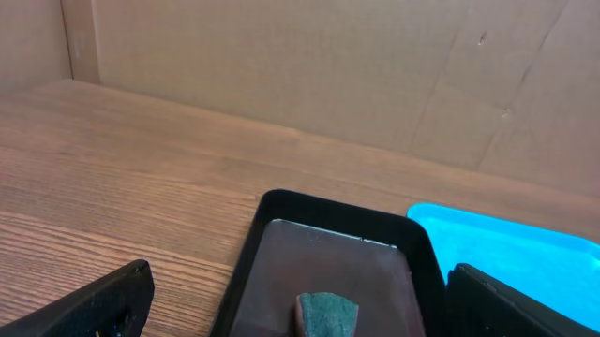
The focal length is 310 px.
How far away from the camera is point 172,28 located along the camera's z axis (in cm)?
56.8

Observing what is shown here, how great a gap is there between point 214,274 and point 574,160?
698 mm

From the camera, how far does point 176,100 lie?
0.64 m

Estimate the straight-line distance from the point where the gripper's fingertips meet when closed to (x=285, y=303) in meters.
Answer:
0.20

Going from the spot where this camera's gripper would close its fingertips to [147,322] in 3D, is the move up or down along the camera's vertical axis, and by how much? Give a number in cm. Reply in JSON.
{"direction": "down", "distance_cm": 8.7}

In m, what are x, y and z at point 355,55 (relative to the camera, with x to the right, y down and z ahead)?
(0.098, -0.206, 0.550)

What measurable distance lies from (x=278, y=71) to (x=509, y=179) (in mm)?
510

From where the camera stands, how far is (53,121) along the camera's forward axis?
473mm

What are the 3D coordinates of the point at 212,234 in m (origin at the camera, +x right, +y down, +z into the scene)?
(-0.096, 0.071, 0.330)

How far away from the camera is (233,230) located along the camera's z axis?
0.34 metres

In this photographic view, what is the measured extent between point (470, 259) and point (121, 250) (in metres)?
0.39

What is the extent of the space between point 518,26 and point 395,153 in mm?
291

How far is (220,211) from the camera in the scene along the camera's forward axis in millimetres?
366

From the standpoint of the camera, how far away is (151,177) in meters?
0.40

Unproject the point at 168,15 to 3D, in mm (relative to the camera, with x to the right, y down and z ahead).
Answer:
(-246, -285, 558)

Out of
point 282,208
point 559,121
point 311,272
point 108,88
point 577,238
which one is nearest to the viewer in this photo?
point 311,272

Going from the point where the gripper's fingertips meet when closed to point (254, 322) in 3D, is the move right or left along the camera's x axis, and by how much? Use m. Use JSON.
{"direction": "left", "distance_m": 0.038}

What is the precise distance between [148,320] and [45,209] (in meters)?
0.18

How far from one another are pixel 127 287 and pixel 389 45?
55.6 cm

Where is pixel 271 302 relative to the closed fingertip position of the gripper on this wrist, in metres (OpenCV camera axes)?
(-0.026, 0.085, 0.175)

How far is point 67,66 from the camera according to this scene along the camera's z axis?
2.105 ft

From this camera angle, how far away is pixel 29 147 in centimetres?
40.4

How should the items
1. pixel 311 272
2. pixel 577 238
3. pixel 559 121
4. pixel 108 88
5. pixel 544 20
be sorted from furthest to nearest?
pixel 108 88 > pixel 559 121 > pixel 544 20 > pixel 577 238 > pixel 311 272

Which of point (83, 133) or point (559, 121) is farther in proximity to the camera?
point (559, 121)

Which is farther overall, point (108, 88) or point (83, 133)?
point (108, 88)

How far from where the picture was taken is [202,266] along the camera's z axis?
29.2 centimetres

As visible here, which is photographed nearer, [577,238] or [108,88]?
[577,238]
